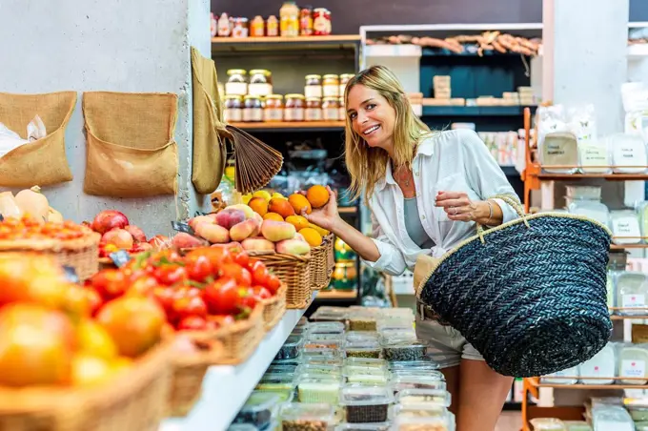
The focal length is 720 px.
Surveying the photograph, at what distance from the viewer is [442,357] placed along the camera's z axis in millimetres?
2684

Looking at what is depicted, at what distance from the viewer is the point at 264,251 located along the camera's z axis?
6.19ft

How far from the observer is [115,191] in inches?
101

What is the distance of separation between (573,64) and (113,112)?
2.75 metres

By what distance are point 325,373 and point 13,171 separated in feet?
4.07

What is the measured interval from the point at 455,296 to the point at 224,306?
105cm

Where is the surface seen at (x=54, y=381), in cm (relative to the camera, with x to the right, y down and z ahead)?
(-26, 16, 69)

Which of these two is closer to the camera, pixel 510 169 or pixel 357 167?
pixel 357 167

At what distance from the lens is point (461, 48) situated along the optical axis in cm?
576

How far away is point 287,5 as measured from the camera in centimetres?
499

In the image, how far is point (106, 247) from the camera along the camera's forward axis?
1782 mm

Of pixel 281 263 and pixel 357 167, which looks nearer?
pixel 281 263

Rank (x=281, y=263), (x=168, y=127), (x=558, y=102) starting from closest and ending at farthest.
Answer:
(x=281, y=263)
(x=168, y=127)
(x=558, y=102)

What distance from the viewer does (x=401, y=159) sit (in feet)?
8.75

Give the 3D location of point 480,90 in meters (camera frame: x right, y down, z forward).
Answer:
(1.33, -1.06, 6.09)

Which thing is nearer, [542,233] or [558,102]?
[542,233]

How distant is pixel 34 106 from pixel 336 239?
9.18 feet

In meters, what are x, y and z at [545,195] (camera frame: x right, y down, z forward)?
(1.33, -0.12, 4.30)

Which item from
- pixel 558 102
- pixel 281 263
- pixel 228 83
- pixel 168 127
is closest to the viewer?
pixel 281 263

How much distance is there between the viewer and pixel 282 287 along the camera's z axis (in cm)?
162

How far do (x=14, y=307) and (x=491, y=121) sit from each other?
5672 millimetres

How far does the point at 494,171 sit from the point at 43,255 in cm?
167

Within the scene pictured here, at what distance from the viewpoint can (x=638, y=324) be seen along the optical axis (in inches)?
152
